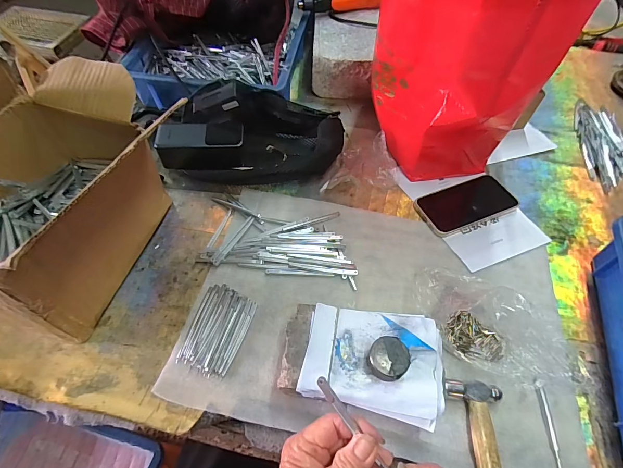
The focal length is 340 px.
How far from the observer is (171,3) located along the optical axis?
1.762ft

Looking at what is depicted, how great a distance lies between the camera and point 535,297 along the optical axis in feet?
1.388

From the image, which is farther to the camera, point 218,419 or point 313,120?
point 313,120

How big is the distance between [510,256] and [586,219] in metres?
0.149

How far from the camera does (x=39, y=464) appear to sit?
53.0 cm

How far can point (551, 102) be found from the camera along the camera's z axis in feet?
2.129

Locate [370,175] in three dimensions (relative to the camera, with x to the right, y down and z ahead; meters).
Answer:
(0.090, -0.090, 0.519)

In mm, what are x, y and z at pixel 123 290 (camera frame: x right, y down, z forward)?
(-237, 71, 425)

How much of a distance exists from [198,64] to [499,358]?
619 mm

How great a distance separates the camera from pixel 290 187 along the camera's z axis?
519 millimetres

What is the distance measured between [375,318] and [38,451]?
0.591 metres

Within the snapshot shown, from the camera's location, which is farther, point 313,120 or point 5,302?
point 313,120

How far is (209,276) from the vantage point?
0.437m

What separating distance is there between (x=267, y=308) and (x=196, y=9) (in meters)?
0.494

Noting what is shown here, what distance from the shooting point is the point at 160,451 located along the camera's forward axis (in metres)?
0.497

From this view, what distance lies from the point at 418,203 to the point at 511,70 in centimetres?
19.7

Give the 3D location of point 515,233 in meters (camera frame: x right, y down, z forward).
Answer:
(0.292, -0.001, 0.484)

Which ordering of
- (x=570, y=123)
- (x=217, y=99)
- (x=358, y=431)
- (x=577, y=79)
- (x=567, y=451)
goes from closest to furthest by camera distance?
(x=358, y=431) → (x=567, y=451) → (x=217, y=99) → (x=570, y=123) → (x=577, y=79)

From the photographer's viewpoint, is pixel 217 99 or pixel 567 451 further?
pixel 217 99

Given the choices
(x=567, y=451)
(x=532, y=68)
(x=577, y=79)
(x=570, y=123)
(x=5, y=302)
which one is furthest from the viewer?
(x=577, y=79)

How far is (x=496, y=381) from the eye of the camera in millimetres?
362

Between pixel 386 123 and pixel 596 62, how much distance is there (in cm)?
55.0

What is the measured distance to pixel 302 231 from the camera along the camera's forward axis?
47.1cm
